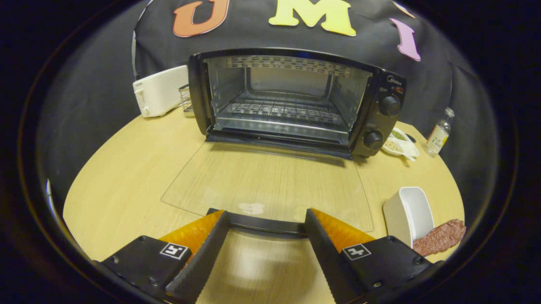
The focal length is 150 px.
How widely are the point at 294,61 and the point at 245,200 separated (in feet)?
0.958

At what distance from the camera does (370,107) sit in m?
0.195

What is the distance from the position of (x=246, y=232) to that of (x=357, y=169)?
0.742 ft

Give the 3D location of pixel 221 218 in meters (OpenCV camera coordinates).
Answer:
(-0.046, 0.071, 0.126)

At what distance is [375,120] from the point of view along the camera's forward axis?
0.205 metres

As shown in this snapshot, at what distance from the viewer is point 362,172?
248mm

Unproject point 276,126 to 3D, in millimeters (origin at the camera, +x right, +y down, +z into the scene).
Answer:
(11, -55, 284)

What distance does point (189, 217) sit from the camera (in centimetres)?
17.0

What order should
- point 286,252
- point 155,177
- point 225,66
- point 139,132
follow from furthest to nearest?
point 139,132 → point 225,66 → point 155,177 → point 286,252

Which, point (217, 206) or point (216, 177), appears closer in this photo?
point (217, 206)

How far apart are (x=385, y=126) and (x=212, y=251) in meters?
0.301

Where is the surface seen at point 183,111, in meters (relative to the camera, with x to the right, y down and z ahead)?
(-0.255, -0.138, 0.388)

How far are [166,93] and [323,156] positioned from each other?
0.501 metres

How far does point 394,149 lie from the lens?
0.942 ft

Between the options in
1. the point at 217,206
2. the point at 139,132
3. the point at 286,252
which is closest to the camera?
the point at 286,252

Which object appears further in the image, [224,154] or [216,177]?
[224,154]

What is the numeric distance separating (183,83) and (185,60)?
0.188 meters

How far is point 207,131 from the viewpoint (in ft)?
0.883

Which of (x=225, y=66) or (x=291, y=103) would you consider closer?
(x=225, y=66)

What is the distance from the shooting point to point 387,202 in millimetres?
174

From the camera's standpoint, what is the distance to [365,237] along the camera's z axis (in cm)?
7.9

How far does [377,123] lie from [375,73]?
0.096 metres

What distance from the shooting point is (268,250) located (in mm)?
144
